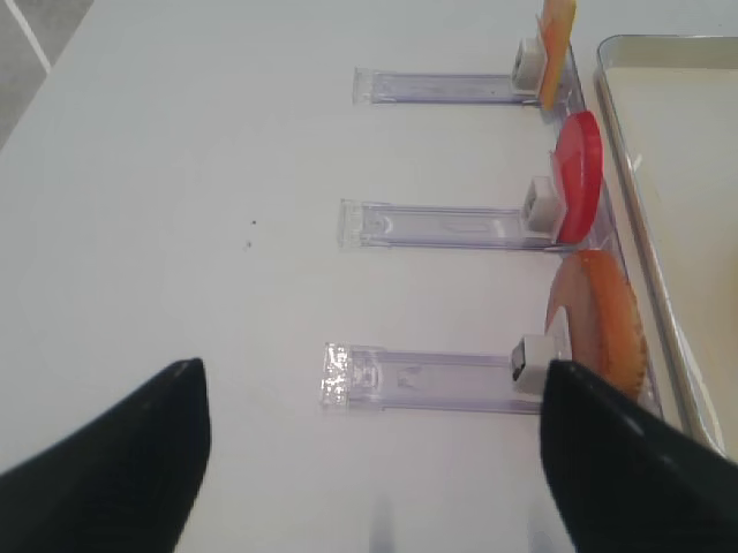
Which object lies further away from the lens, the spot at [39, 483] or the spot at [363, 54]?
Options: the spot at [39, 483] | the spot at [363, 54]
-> the spot at [363, 54]
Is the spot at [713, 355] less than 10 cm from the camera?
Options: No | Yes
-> No
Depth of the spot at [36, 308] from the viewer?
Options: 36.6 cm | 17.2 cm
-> 36.6 cm
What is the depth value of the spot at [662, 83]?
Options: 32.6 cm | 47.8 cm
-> 47.8 cm
